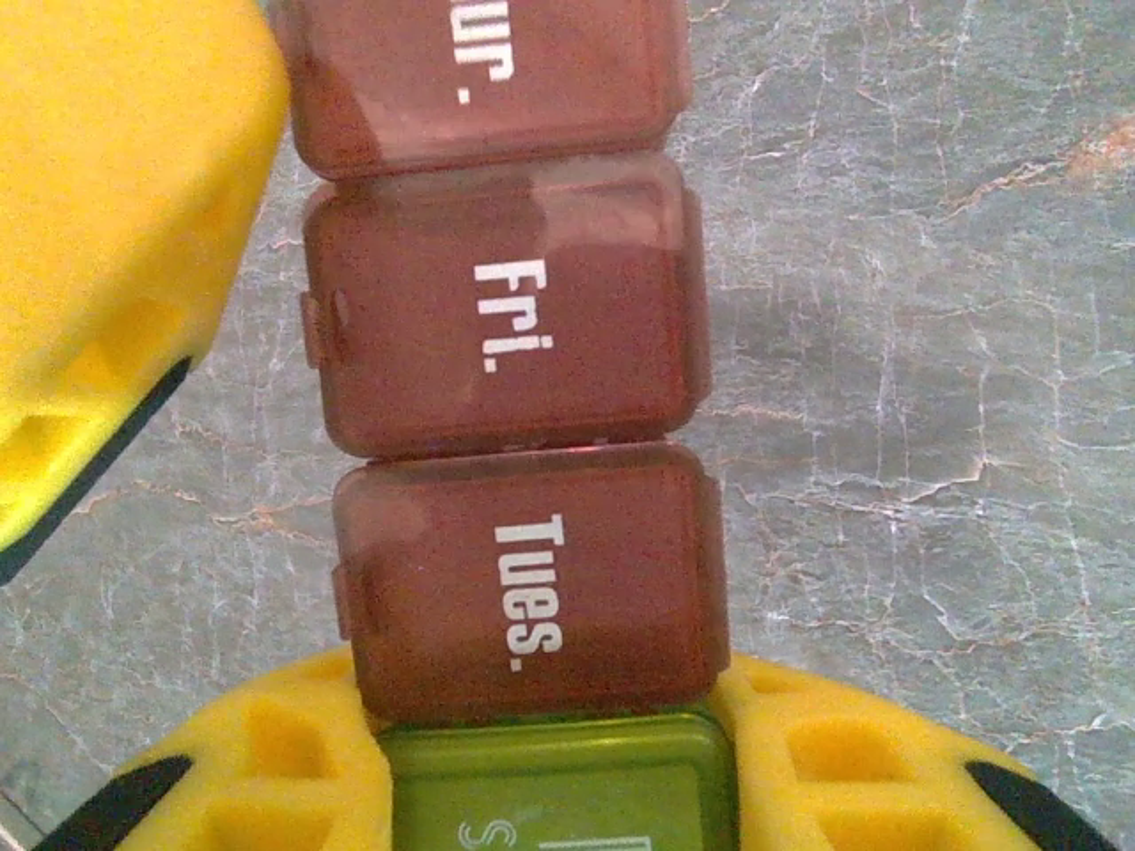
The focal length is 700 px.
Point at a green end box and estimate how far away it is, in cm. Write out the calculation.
Position in the image: (621, 784)
Opposite edges: (394, 781), (735, 781)
Size in the image = 735 - 394 = 341 px
Physical size ≈ 2.9 cm
Depth = focal length × physical size / size in the image = 700 × 2.9 / 341 = 6.0 cm
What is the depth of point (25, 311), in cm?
5.1
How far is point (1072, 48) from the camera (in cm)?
15.2
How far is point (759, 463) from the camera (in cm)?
17.9
